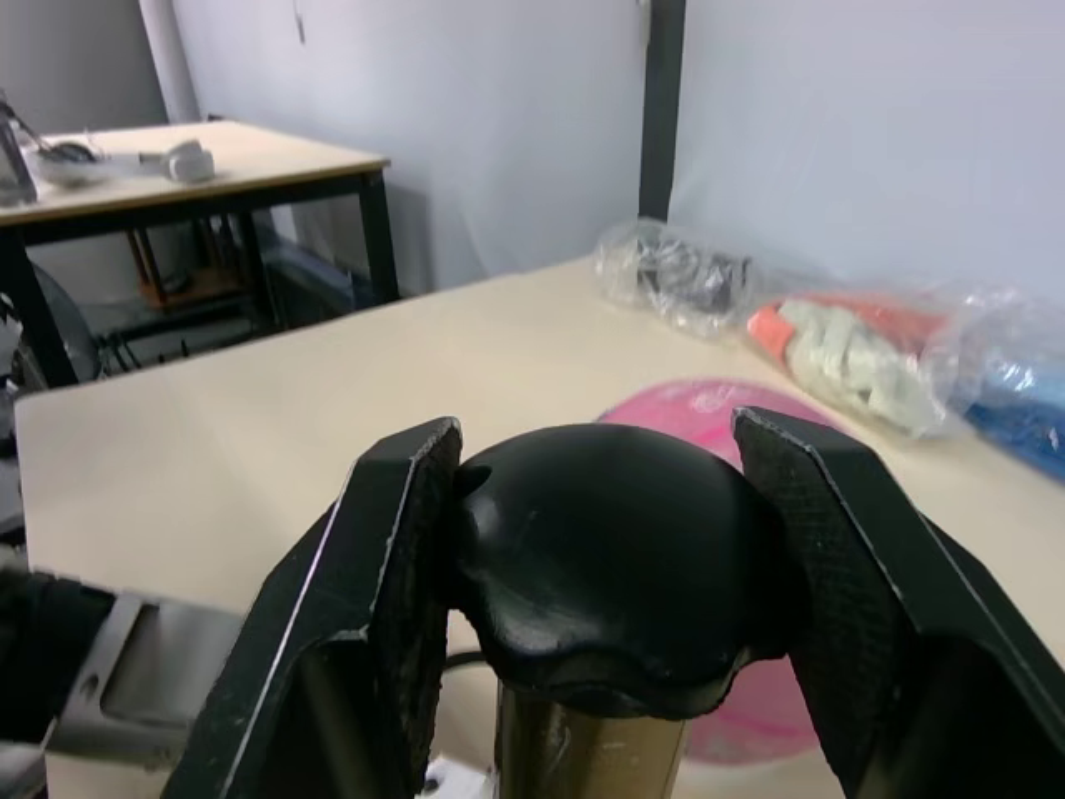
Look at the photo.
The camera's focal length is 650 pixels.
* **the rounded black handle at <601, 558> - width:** 42 mm
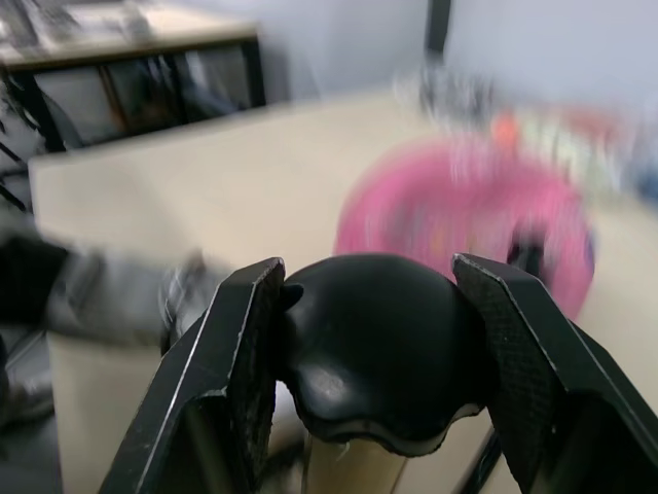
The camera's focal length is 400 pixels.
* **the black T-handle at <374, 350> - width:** 42 mm
